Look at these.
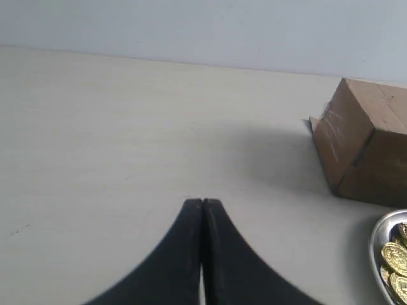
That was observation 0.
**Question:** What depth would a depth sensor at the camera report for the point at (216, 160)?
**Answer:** 428 mm

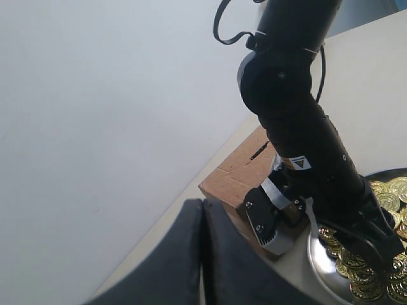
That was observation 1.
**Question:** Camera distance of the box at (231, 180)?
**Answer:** 476 mm

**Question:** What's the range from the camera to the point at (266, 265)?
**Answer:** 75 mm

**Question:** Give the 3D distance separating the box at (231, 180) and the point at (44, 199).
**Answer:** 400 mm

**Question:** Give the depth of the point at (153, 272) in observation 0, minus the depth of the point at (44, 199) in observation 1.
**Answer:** -567 mm

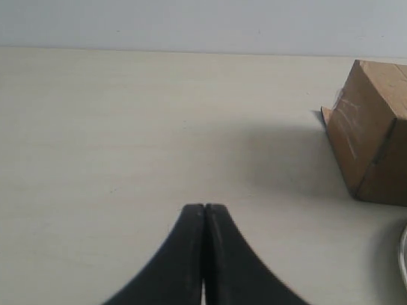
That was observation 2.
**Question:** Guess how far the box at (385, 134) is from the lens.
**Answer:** 353 mm

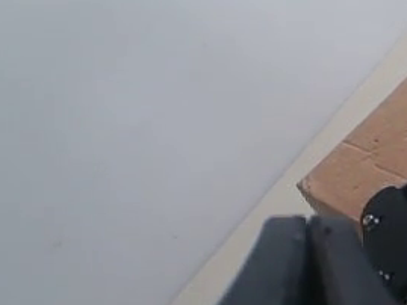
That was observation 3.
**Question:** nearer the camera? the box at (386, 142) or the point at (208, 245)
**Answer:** the box at (386, 142)

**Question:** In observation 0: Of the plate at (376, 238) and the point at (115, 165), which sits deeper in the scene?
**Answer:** the point at (115, 165)

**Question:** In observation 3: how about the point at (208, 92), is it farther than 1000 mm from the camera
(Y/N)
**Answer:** N

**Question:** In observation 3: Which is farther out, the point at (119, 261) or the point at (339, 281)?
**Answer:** the point at (119, 261)

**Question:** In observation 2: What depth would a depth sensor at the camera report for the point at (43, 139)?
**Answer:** 438 mm

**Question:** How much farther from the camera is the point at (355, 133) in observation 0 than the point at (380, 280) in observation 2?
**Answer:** 51 mm

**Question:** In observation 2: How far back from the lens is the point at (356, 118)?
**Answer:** 417 mm

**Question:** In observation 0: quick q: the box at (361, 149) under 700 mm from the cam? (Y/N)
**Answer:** Y

